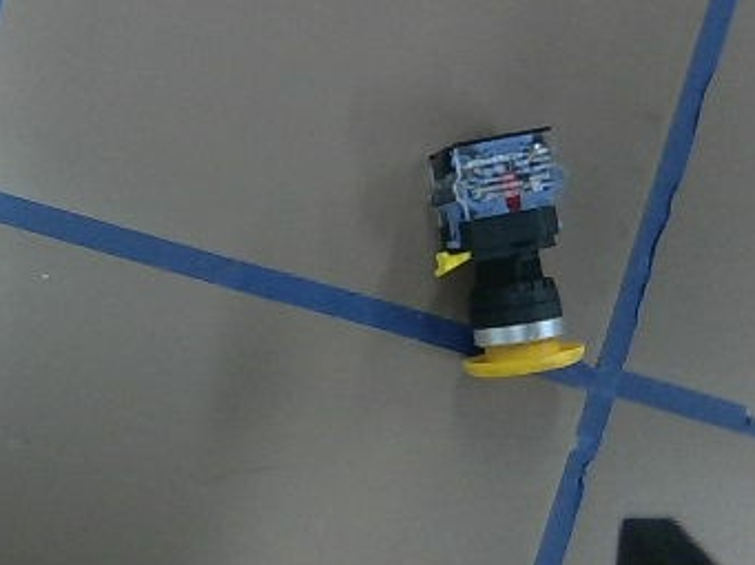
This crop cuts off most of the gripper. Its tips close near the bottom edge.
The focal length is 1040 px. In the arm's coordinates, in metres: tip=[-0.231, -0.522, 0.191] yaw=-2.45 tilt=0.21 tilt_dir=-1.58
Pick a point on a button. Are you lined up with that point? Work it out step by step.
Button: pixel (508, 269)
Going straight down, the gripper lands at: (199, 387)
Gap right in the image: about 0.096 m
Gap up in the image: about 0.039 m
Image right, in the arm's axes = (cos(yaw), sin(yaw)) = (cos(-2.45), sin(-2.45)) = (-0.770, -0.638)
Image up, in the arm's axes = (-sin(yaw), cos(yaw)) = (0.638, -0.770)
Move = gap right * image right + gap up * image up = 0.096 * (-0.770, -0.638) + 0.039 * (0.638, -0.770) = (-0.049, -0.091) m
Goal = tip + move = (-0.231, -0.522) + (-0.049, -0.091) = (-0.280, -0.613) m
Length of the move = sqrt((-0.049)^2 + (-0.091)^2) = 0.103 m
Lined up (within 0.02 m)? 0.103 >= 0.02, so no
